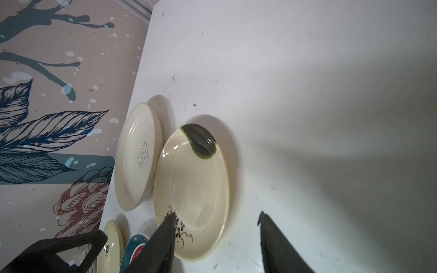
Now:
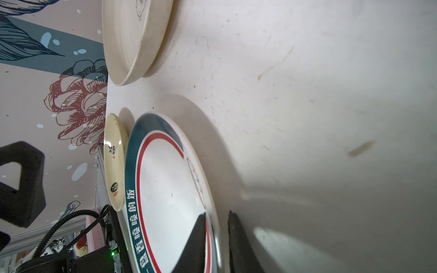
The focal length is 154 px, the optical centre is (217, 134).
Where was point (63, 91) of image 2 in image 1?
[70, 196]
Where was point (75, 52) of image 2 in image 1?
[87, 166]
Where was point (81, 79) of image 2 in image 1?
[87, 184]
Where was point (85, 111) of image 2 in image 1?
[85, 209]
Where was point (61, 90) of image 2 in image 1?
[69, 195]
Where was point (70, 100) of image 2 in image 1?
[74, 202]
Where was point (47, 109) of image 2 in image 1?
[53, 213]
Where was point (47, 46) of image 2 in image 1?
[68, 165]
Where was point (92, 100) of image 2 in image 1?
[92, 199]
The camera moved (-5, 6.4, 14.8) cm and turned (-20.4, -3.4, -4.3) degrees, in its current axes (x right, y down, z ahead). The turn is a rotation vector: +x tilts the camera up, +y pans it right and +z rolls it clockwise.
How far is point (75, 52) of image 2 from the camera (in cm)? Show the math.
Match in image 1: (87, 166)
Lens distortion: small, but non-square pixels can throw off triangulation
Depth ~ 35.5 cm
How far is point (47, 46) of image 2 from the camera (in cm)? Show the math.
Match in image 1: (68, 165)
Lens distortion: small, but non-square pixels can throw off triangulation
Depth ~ 32.5 cm
